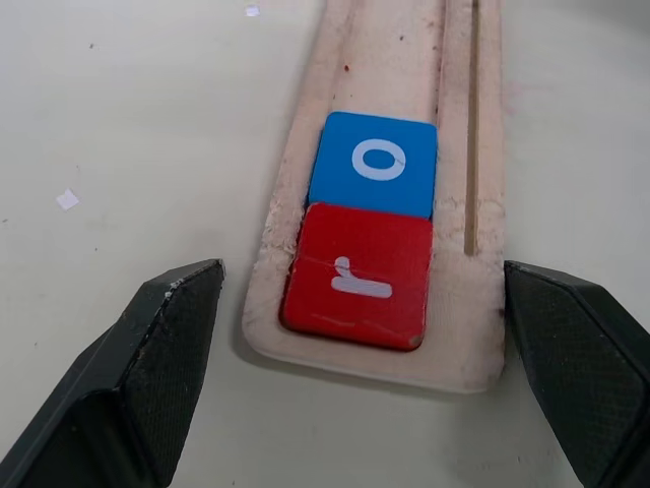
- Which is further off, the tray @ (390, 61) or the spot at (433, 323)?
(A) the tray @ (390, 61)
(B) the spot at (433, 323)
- A
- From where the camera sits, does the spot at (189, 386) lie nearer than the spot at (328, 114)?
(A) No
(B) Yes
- B
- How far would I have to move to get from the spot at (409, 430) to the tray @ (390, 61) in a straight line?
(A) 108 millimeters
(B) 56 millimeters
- A
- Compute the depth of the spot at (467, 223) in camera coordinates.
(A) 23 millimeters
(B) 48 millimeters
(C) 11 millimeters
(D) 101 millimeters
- D
